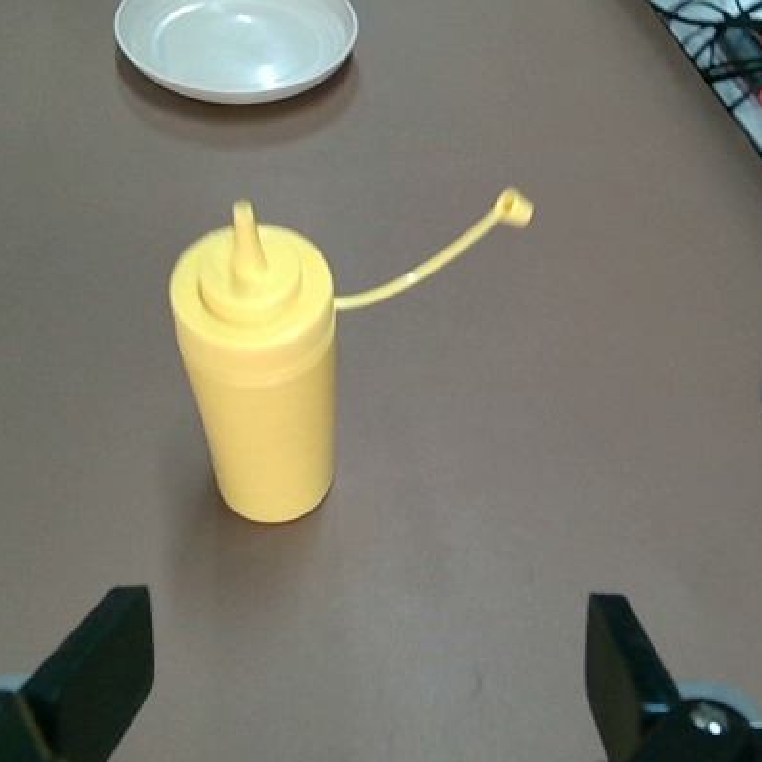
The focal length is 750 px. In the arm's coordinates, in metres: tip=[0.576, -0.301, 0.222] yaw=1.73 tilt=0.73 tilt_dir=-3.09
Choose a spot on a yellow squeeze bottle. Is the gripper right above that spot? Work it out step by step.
Yellow squeeze bottle: at (252, 288)
Spot straight below the gripper: (360, 734)
Error right in the picture ≈ -0.044 m
Error up in the picture ≈ 0.119 m
Picture right, in the arm's axes = (cos(yaw), sin(yaw)) = (cos(1.73), sin(1.73)) = (-0.159, 0.987)
Picture up, in the arm's axes = (-sin(yaw), cos(yaw)) = (-0.987, -0.159)
Move = error right × picture right + error up × picture up = -0.044 × (-0.159, 0.987) + 0.119 × (-0.987, -0.159) = (-0.110, -0.062) m
New position = tip + move = (0.576, -0.301) + (-0.110, -0.062) = (0.466, -0.363) m
Length of the move = √((-0.110)² + (-0.062)²) = 0.126 m
Lined up (within 0.02 m)? 0.126 ≥ 0.02, so no
